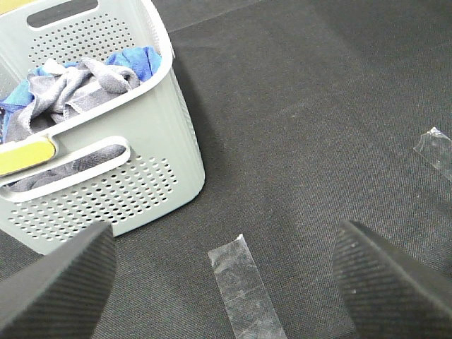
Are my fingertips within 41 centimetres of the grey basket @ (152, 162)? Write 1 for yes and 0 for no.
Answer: 1
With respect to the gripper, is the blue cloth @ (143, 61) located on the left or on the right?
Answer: left
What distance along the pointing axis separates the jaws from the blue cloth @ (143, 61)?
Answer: around 42.9 centimetres
